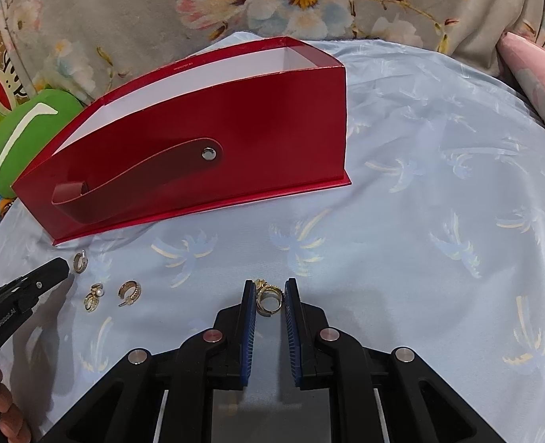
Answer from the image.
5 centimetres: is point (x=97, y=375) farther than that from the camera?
yes
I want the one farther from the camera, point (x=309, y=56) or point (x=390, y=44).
point (x=390, y=44)
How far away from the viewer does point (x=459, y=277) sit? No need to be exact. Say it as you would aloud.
eleven centimetres
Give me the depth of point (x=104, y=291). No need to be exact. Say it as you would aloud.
fifteen centimetres
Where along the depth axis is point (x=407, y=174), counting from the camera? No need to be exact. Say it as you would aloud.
eighteen centimetres
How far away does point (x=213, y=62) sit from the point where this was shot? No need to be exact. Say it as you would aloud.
thirty centimetres
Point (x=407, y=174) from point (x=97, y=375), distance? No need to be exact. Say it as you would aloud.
twenty-seven centimetres
